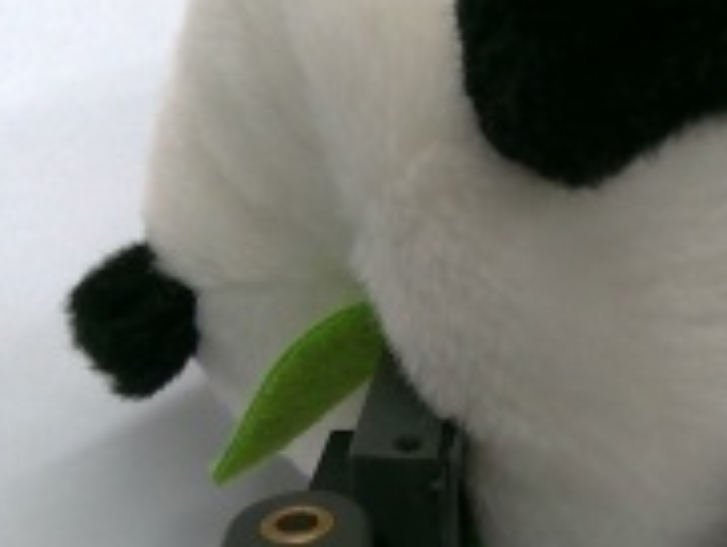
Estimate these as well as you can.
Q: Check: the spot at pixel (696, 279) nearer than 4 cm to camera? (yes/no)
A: No
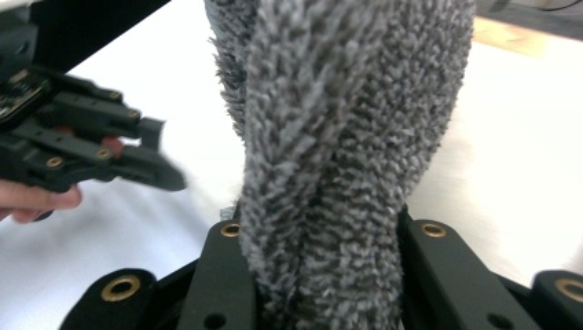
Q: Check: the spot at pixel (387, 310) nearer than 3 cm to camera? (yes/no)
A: No
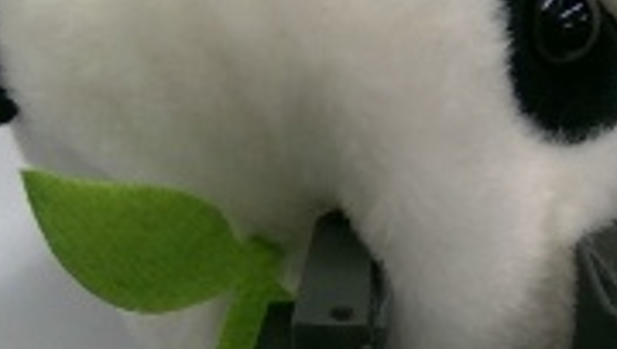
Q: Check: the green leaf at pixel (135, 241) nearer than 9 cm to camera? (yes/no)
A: No
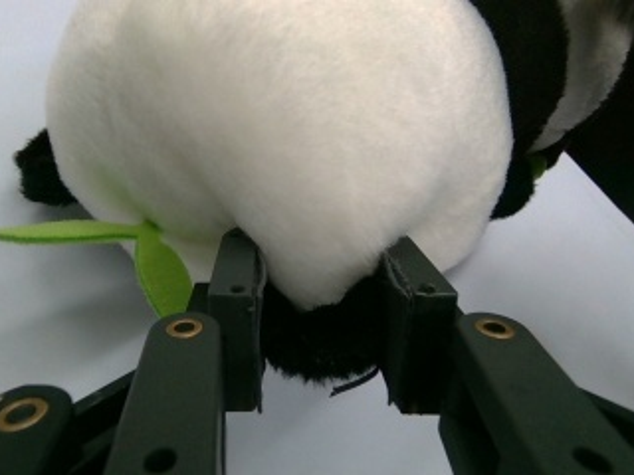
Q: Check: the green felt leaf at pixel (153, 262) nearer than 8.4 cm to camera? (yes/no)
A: No
